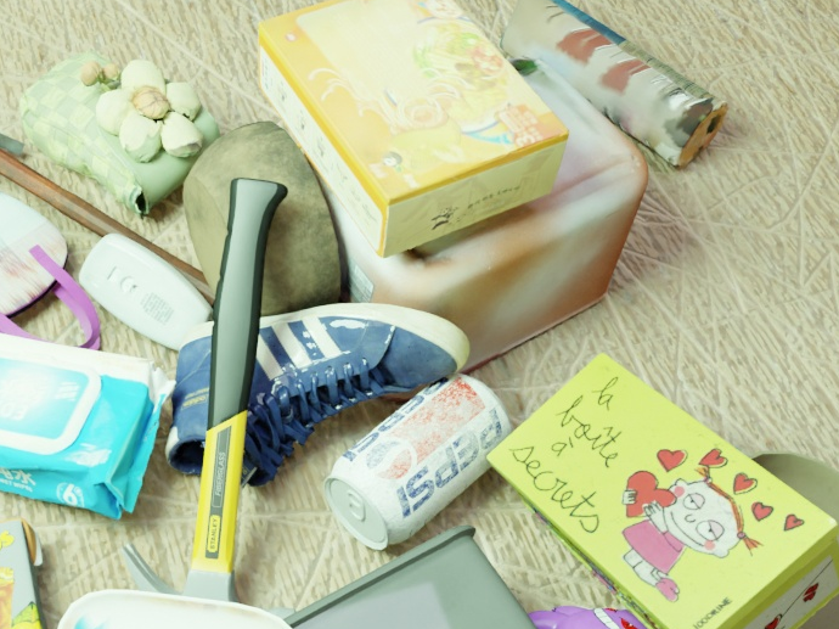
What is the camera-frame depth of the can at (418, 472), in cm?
83.5
